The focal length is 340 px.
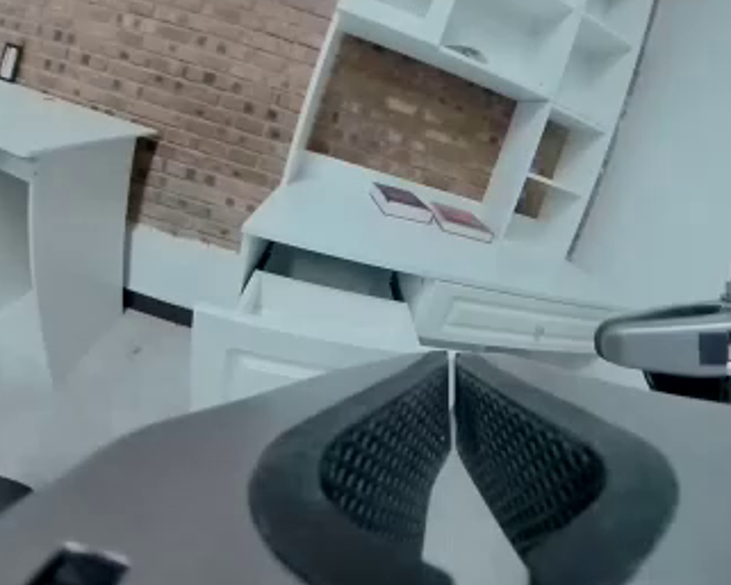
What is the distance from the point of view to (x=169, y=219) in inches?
51.73

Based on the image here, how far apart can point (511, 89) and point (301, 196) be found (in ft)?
2.523

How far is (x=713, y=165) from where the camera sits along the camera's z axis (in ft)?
2.271

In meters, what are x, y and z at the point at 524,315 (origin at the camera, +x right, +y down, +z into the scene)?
(0.379, 0.070, 0.796)

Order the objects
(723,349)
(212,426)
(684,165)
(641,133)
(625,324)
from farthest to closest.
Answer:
1. (641,133)
2. (684,165)
3. (625,324)
4. (723,349)
5. (212,426)

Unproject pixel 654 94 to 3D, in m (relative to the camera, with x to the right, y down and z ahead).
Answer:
(1.148, -0.737, 0.899)

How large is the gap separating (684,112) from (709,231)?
1.593 feet

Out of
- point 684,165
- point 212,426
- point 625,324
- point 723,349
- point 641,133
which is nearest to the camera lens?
point 212,426

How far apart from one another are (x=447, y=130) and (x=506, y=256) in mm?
558

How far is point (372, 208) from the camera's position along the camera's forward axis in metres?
1.024

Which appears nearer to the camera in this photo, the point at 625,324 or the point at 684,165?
the point at 625,324

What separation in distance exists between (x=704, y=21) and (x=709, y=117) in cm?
46.3

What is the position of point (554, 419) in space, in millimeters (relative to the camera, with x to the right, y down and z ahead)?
(38, 29, 68)

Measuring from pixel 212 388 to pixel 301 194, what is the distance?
57.9cm

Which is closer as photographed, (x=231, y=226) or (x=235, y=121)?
(x=235, y=121)

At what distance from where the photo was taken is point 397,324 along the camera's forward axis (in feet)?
2.628

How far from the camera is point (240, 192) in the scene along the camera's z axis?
1.271 meters

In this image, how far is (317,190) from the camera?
102.7cm

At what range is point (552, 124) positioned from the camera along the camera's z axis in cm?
111.8

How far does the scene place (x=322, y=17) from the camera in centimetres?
96.7

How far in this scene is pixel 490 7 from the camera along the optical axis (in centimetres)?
87.7

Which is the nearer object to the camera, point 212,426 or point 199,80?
point 212,426

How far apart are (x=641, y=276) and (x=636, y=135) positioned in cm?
60.2
